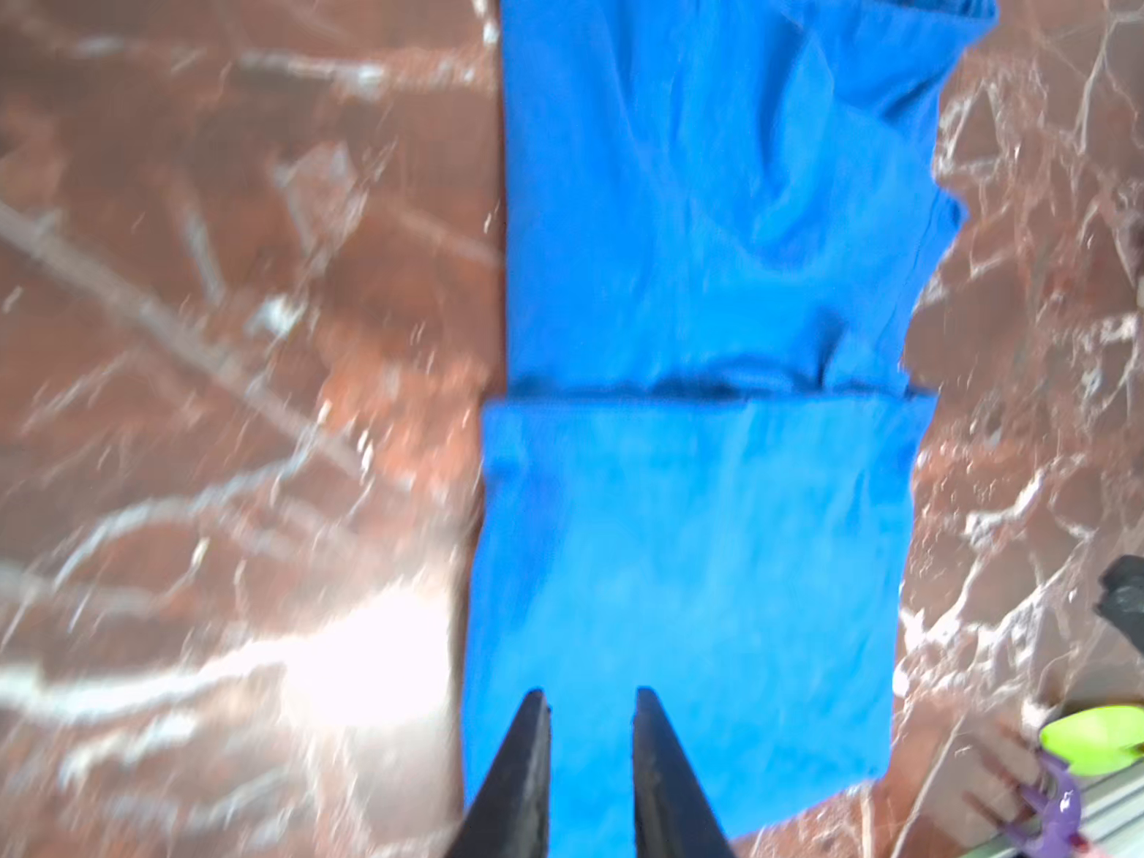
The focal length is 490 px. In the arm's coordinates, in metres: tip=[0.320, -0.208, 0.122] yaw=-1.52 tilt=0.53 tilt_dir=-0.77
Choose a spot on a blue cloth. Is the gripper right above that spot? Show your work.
Blue cloth: pixel (736, 221)
Going straight down, the gripper lands at: (478, 550)
Offset right in the image ≈ 0.111 m
Offset up in the image ≈ 0.123 m
Image right, in the arm's axes = (cos(yaw), sin(yaw)) = (cos(-1.52), sin(-1.52)) = (0.051, -0.999)
Image up, in the arm's axes = (-sin(yaw), cos(yaw)) = (0.999, 0.051)
Move = offset right * image right + offset up * image up = 0.111 * (0.051, -0.999) + 0.123 * (0.999, 0.051) = (0.129, -0.105) m
Goal = tip + move = (0.320, -0.208) + (0.129, -0.105) = (0.449, -0.313) m
Distance to move = sqrt(0.129^2 + (-0.105)^2) = 0.166 m
Lined up (within 0.02 m)? 0.166 >= 0.02, so no
